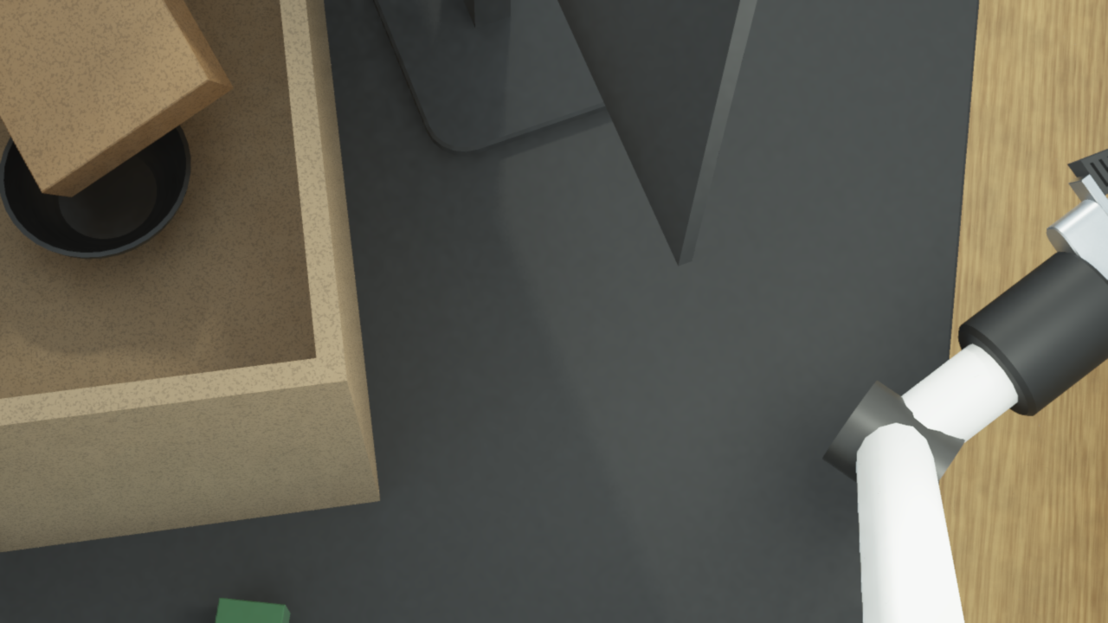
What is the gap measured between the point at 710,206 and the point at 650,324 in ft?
0.30

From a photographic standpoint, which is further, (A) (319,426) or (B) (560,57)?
(B) (560,57)

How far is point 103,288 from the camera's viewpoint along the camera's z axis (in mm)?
1059

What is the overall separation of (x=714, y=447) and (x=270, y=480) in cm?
26.8

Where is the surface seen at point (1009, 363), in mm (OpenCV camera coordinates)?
(243, 28, 917)

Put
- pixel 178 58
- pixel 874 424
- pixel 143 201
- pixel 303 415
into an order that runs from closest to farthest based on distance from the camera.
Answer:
pixel 303 415, pixel 874 424, pixel 178 58, pixel 143 201

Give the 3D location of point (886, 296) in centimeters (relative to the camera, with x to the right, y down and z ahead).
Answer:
(20.8, -0.9, 107.3)

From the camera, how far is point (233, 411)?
830 mm

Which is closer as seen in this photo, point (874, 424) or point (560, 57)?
point (874, 424)

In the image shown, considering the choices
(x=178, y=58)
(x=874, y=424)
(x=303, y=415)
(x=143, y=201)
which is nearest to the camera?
(x=303, y=415)

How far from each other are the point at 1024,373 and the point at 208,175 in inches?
20.27

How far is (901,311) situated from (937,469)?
18.0 cm

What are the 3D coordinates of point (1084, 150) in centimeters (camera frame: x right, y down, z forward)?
(67.0, -20.4, 217.2)

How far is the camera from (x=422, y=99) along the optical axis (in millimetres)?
1104

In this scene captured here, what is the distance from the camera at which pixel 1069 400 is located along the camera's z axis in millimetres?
2050

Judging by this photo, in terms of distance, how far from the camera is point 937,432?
36.29 inches

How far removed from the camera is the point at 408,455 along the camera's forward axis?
1.03m

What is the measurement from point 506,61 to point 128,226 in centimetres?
26.3

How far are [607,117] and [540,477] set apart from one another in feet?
0.81

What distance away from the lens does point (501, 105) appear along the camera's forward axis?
3.621ft

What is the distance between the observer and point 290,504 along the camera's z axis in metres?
1.00

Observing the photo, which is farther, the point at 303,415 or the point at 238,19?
the point at 238,19

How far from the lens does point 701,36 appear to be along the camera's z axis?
0.74 m
